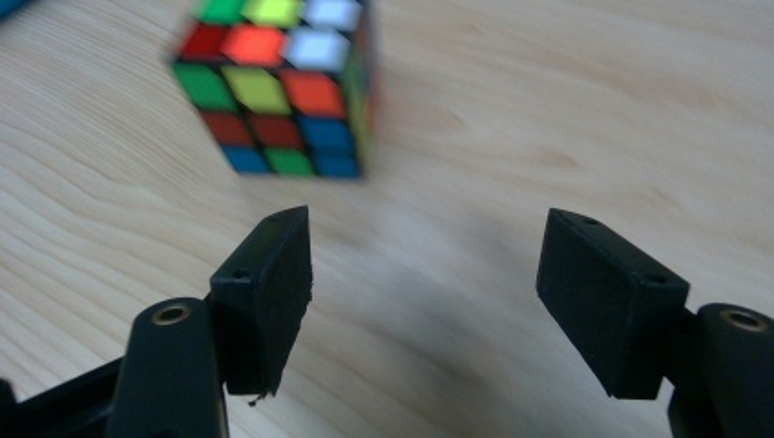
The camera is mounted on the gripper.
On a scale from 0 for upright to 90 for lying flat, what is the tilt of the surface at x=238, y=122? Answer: about 1°
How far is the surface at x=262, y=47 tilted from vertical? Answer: about 89°
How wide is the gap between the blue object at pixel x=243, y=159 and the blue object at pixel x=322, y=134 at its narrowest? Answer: about 22 mm
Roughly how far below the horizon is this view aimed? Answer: about 60°
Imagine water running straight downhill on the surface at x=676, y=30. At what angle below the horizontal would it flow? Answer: about 0°
